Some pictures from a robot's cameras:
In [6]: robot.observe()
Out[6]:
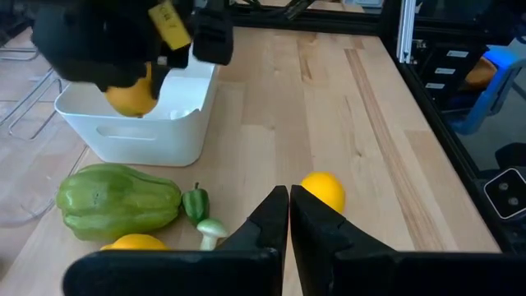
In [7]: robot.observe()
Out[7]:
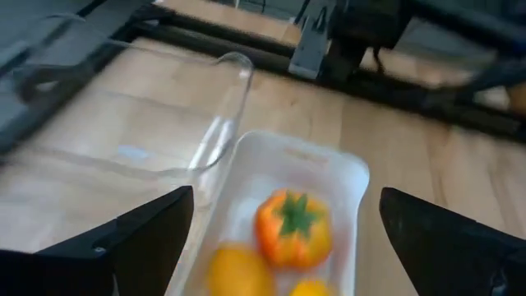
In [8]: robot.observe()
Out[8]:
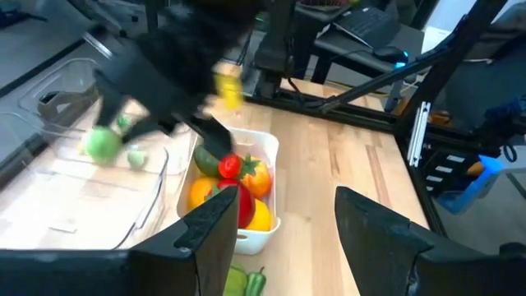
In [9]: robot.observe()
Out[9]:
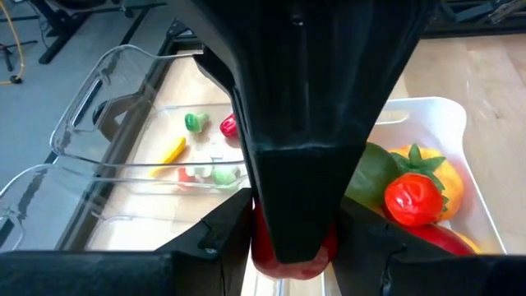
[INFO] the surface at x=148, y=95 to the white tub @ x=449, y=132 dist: 403 mm.
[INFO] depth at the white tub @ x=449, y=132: 255 mm.
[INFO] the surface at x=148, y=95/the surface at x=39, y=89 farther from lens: The surface at x=39, y=89.
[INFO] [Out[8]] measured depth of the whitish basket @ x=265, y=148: 484 mm.
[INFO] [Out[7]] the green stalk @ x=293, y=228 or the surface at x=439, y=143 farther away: The surface at x=439, y=143.
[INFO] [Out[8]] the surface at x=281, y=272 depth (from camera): 381 mm.
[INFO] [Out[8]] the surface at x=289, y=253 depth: 404 mm.
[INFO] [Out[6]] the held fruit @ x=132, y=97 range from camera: 259 mm.
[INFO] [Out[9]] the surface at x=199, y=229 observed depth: 69 mm.
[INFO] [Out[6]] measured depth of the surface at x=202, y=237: 259 mm.
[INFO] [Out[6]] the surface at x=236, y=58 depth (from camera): 481 mm.
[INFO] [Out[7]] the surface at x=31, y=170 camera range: 303 mm.
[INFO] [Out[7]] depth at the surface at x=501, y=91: 531 mm.
